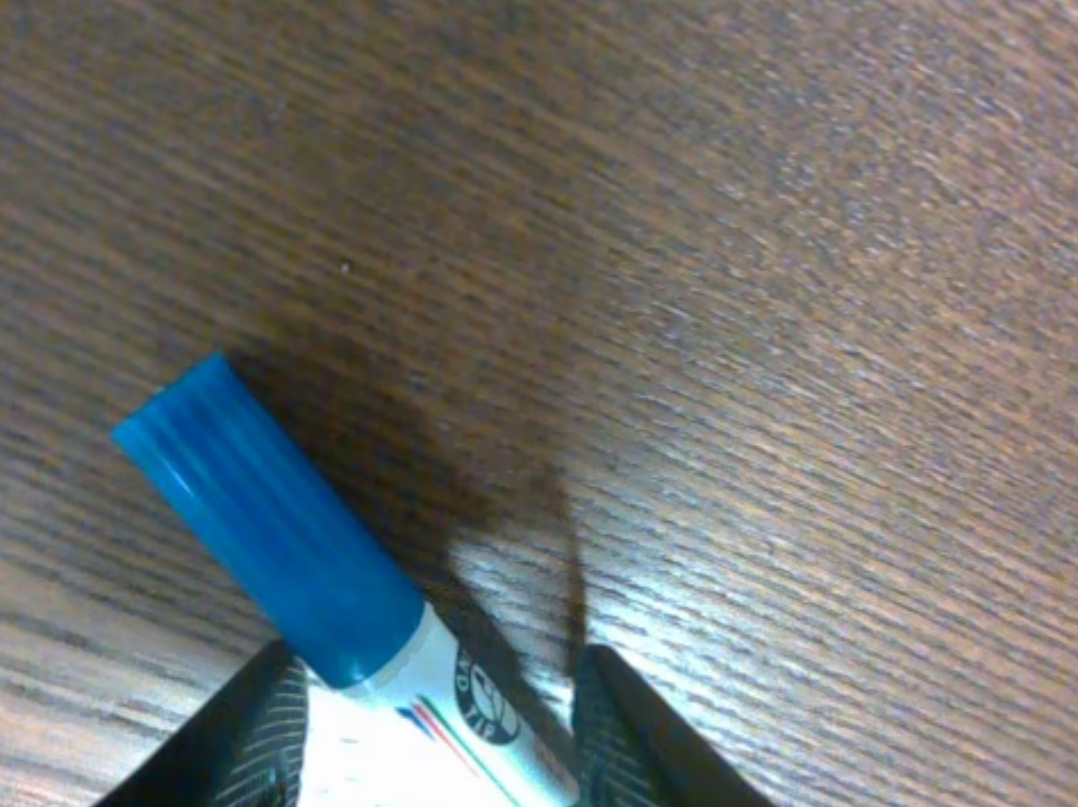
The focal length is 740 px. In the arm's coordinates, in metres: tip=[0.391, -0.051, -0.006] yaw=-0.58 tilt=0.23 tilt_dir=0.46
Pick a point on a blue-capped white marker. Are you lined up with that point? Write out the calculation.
Blue-capped white marker: at (203, 439)
Where the gripper would land: (439, 675)
Gap right in the picture ~ -0.025 m
Gap up in the picture ~ 0.035 m
Picture right, in the arm's axes = (cos(yaw), sin(yaw)) = (cos(-0.58), sin(-0.58)) = (0.836, -0.548)
Picture up, in the arm's axes = (-sin(yaw), cos(yaw)) = (0.548, 0.836)
Move = gap right * picture right + gap up * picture up = -0.025 * (0.836, -0.548) + 0.035 * (0.548, 0.836) = (-0.002, 0.043) m
Goal = tip + move = (0.391, -0.051) + (-0.002, 0.043) = (0.389, -0.008) m
Length of the move = sqrt((-0.002)**2 + 0.043**2) = 0.043 m
Lined up (within 0.02 m)? 0.043 >= 0.02, so no
